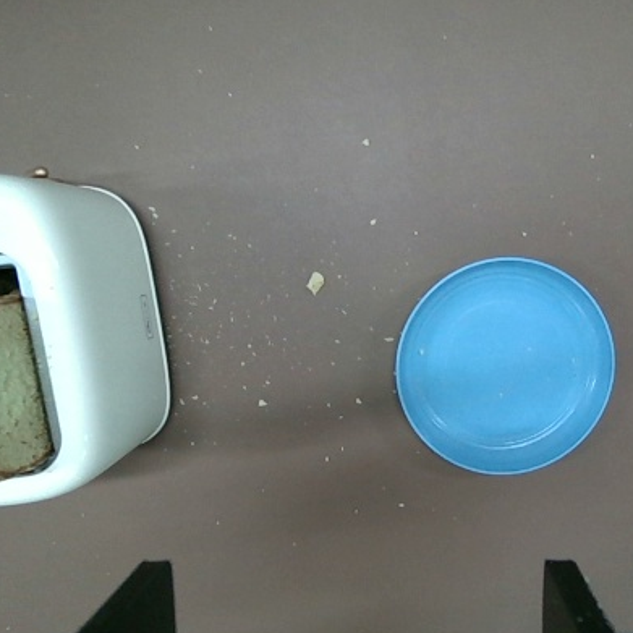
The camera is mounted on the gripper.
finger alignment to the white toaster at pixel <96, 314>:
left 20.2 centimeters / up 5.4 centimeters
the white toaster at pixel <96, 314> forward separation from the gripper tips along the gripper's axis:
27.5 centimeters
tip-to-blue plate at pixel <507, 363> offset:
right 10.8 centimeters / up 0.2 centimeters / forward 41.7 centimeters
